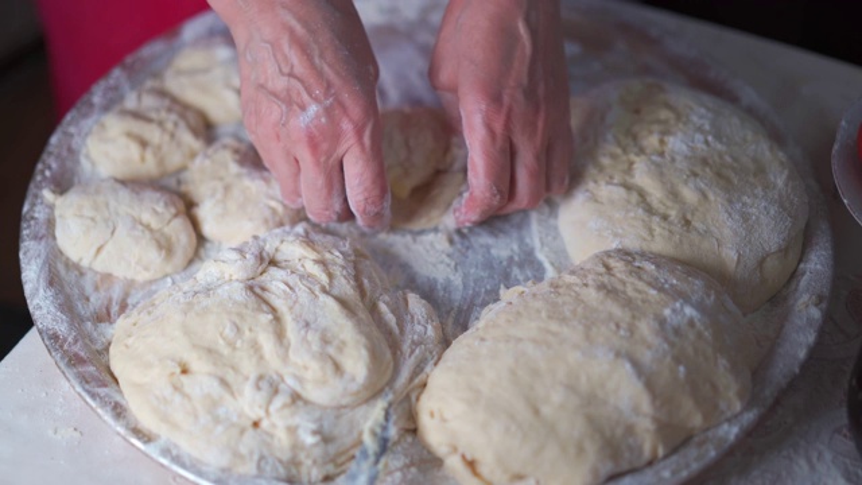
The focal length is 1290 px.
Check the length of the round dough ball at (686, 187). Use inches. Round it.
7 in
